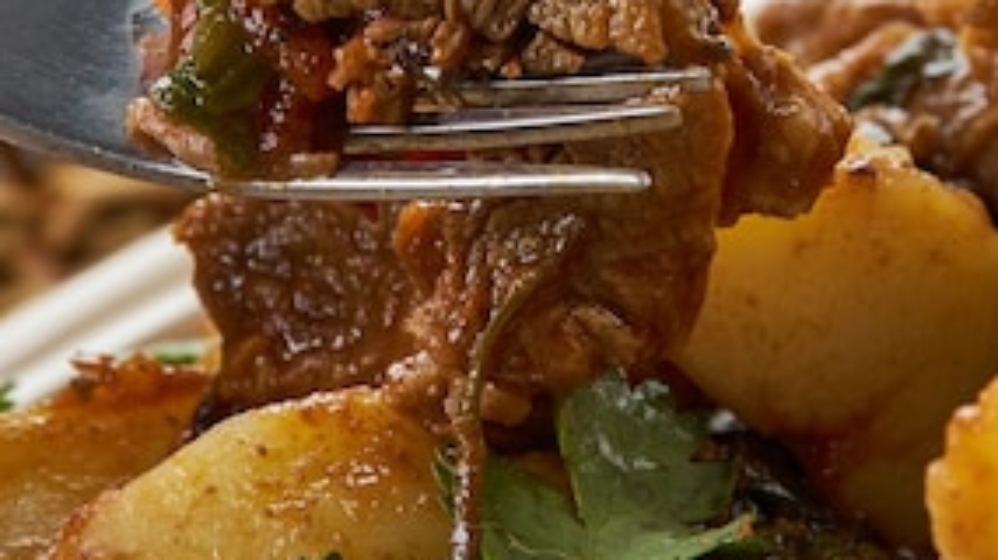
Q: What's the grasp width for the fork tine @ (446, 180)? Answer in m.
A: about 0.003 metres
Q: Can you tell whether the golden potato piece @ (863, 327) is broader than 0.074 metres? (yes/no)
A: no
